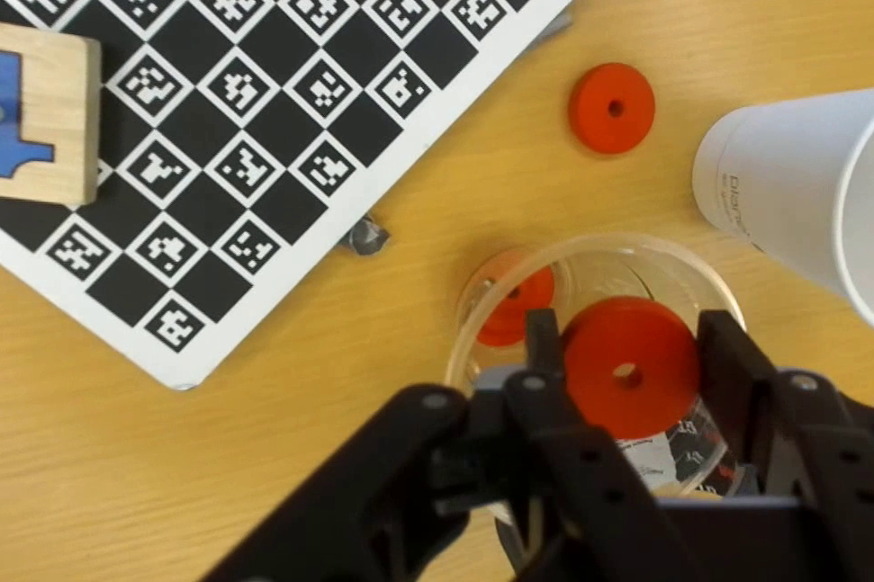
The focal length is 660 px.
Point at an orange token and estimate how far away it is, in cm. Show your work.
Location: (613, 97)
Endpoints: (580, 140), (644, 76)
Size in pixels = sqrt((644 - 580)^2 + (140 - 76)^2) = 91 px
Physical size: about 3.7 cm
Distance from the camera = focal length * physical size / size in pixels = 660 * 3.7 / 91 = 26.8 cm
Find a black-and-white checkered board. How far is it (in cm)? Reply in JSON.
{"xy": [305, 48], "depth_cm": 23.2}
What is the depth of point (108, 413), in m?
0.261
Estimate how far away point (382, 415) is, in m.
0.114
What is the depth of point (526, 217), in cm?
28.5
